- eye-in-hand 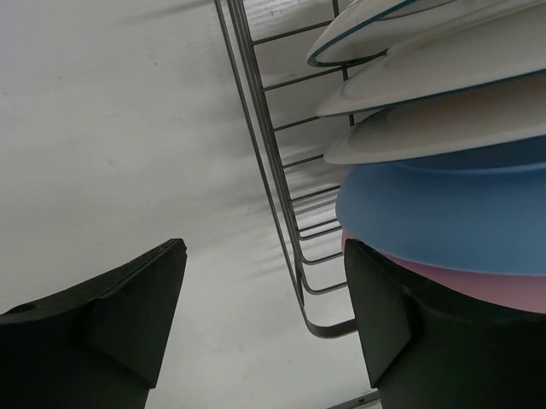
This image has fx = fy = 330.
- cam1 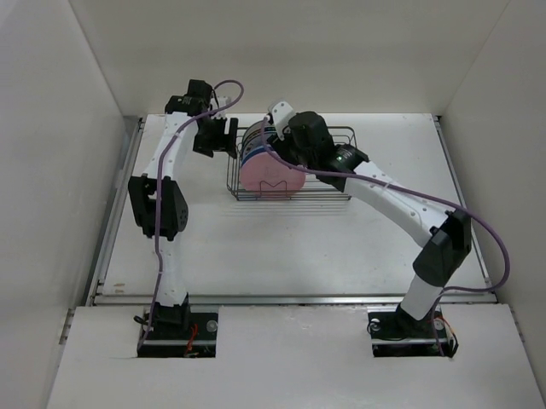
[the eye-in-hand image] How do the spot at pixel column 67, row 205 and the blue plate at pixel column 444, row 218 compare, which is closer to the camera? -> The blue plate at pixel column 444, row 218
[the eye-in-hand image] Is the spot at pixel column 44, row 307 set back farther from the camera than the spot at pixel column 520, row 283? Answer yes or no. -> No
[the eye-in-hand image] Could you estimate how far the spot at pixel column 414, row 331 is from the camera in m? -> About 0.07 m
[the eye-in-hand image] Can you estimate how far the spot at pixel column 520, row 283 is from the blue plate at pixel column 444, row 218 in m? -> About 0.04 m
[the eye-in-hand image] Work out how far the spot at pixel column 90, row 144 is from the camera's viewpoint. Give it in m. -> About 0.25 m
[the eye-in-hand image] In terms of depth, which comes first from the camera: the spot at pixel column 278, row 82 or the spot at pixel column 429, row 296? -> The spot at pixel column 429, row 296
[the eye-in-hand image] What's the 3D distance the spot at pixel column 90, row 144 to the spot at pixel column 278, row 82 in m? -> About 0.15 m
